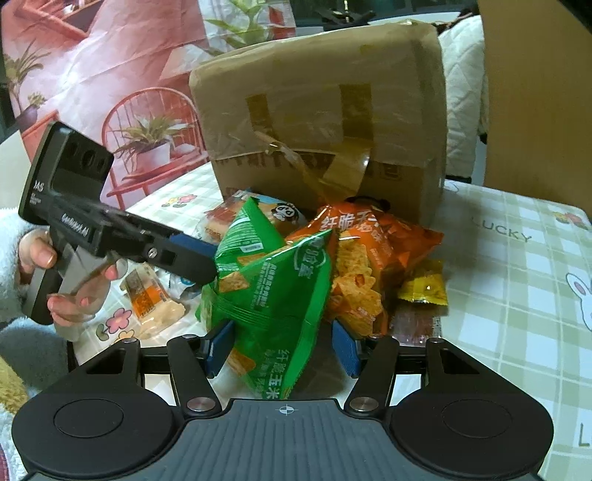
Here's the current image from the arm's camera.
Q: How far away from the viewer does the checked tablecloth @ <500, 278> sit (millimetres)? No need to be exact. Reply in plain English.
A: 226 millimeters.
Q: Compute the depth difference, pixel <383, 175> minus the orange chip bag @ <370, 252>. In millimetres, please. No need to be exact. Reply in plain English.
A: Roughly 35 millimeters.
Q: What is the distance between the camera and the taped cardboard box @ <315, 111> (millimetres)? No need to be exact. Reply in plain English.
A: Roughly 234 millimeters from the viewpoint.
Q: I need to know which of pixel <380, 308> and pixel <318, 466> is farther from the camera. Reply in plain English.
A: Pixel <380, 308> is the farther one.
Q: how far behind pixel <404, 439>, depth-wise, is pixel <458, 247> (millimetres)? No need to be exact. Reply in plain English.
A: Depth difference is 233 millimeters.
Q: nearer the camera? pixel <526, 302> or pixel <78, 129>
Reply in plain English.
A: The closer one is pixel <526, 302>.
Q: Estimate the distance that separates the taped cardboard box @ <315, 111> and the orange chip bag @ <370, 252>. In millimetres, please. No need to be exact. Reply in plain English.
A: The distance is about 142 millimeters.
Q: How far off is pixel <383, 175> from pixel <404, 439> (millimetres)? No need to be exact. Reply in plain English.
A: I'd say 233 millimeters.
